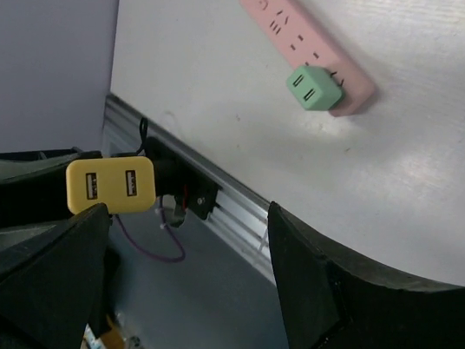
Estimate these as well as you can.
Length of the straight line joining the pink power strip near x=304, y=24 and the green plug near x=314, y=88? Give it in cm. 9.2
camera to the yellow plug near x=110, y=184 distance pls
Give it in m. 0.158
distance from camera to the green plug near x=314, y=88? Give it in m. 0.310
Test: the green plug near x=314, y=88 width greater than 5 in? Nope.
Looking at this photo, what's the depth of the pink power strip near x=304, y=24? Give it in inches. 14.1
